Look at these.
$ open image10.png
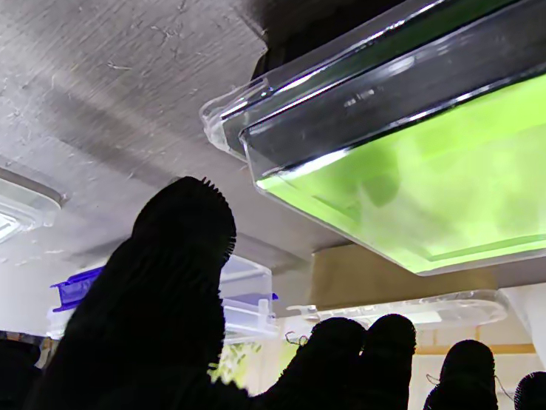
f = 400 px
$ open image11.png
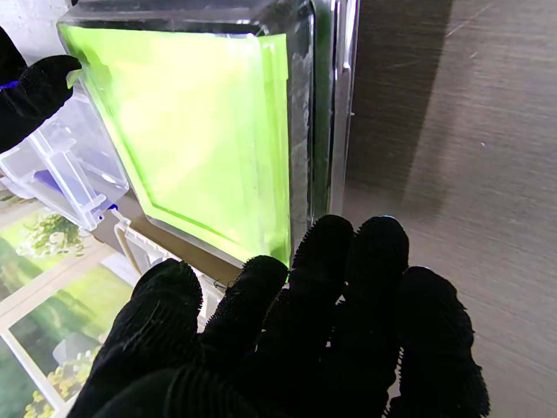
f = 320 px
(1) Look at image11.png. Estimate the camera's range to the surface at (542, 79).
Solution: 4 in.
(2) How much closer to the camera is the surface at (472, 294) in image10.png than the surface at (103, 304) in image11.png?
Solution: 8 in.
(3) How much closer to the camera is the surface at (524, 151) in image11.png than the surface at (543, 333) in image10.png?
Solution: 10 in.
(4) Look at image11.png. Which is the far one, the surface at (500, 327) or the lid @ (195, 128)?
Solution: The surface at (500, 327).
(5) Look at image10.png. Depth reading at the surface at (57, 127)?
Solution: 9 in.
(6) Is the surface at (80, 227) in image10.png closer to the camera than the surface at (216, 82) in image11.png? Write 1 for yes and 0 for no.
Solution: 0
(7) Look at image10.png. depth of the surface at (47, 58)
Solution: 7 in.
